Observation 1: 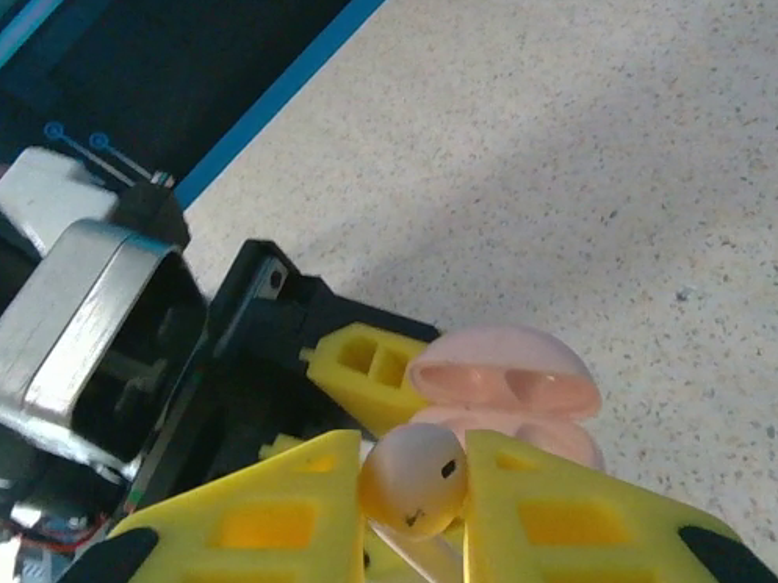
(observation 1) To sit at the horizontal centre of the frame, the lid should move left.
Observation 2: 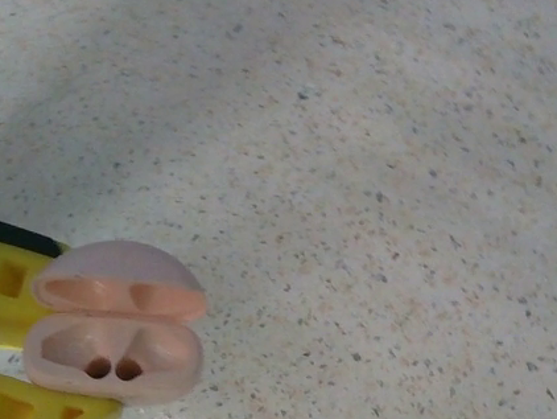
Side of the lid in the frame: left.
